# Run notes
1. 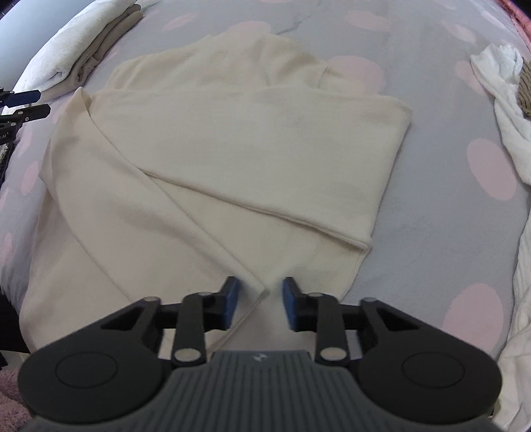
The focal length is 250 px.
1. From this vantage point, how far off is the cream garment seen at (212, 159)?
Maybe 8.6 inches.
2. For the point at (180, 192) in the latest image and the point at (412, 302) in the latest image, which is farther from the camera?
The more distant is the point at (180, 192) in the latest image.
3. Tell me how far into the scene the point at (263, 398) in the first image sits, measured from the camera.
About 1.7 inches.
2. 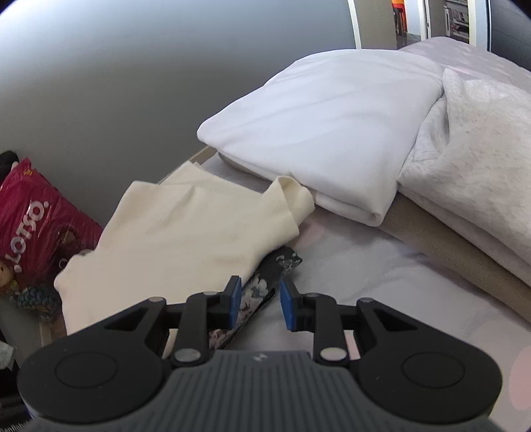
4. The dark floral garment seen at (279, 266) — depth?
About 8.6 inches from the camera.
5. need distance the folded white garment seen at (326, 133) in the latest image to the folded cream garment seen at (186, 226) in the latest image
Roughly 6.8 inches in a straight line.
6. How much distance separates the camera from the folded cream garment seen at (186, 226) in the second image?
The depth is 10.2 inches.
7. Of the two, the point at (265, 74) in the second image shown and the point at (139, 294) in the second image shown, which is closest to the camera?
Going with the point at (139, 294) in the second image shown.
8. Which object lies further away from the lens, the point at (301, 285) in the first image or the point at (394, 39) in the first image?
The point at (394, 39) in the first image.
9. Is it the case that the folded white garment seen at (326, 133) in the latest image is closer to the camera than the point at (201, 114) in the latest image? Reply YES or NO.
YES
